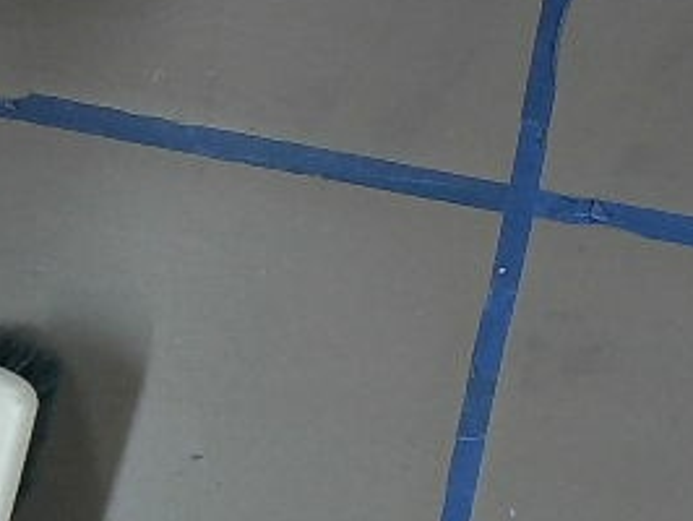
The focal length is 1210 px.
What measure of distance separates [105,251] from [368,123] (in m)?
0.10

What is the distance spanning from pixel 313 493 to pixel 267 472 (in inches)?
0.72

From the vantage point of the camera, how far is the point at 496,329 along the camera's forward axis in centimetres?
42.1

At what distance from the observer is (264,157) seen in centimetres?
42.5

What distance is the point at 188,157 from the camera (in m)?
0.43

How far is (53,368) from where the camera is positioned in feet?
1.41

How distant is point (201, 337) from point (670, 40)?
7.50 inches

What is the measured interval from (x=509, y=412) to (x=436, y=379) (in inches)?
1.11

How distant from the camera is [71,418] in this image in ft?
1.41

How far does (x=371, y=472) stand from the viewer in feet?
1.39

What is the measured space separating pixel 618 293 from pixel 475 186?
62mm

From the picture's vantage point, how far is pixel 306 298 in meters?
0.42

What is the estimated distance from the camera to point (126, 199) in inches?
16.81

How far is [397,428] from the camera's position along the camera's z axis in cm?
42.3

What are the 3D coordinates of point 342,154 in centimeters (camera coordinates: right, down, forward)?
(-0.1, -3.6, 42.4)

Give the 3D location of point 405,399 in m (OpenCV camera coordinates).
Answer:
(0.021, 0.049, 0.422)

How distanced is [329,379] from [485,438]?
0.193ft

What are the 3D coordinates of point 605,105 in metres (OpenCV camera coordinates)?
(0.089, -0.053, 0.419)
